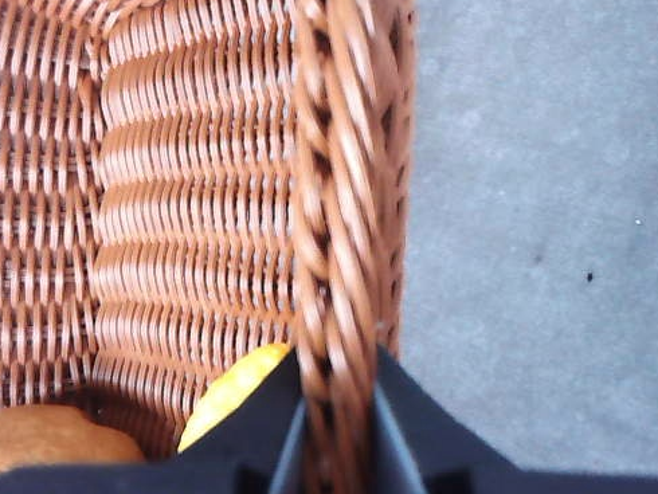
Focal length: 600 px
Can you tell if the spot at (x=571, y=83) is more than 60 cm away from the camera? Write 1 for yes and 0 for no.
0

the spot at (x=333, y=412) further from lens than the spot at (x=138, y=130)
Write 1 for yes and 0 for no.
0

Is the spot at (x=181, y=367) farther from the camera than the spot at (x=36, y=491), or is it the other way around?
the spot at (x=181, y=367)

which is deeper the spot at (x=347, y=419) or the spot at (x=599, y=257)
the spot at (x=599, y=257)

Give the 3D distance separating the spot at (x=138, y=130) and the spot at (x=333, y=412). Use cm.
16.9 cm

